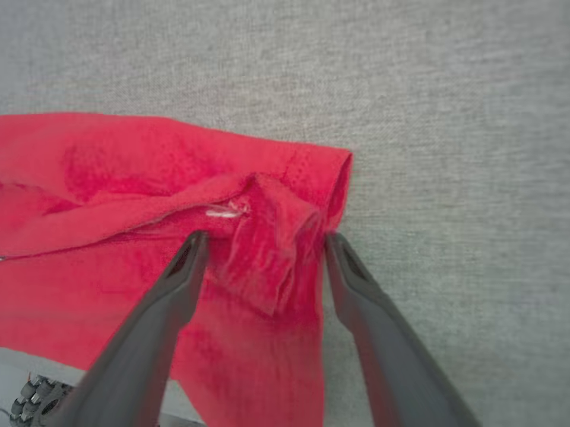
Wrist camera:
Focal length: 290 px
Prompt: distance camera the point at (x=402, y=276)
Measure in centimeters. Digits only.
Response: 10.3

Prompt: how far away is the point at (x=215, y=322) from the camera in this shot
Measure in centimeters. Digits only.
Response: 11.4

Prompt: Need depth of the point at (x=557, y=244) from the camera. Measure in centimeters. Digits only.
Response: 9.3

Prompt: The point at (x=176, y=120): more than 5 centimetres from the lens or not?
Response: yes

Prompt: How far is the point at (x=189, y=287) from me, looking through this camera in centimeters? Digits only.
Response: 8.0

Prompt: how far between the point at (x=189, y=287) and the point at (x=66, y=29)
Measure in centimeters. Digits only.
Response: 14.7

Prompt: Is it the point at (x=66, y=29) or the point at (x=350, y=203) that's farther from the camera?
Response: point at (x=66, y=29)

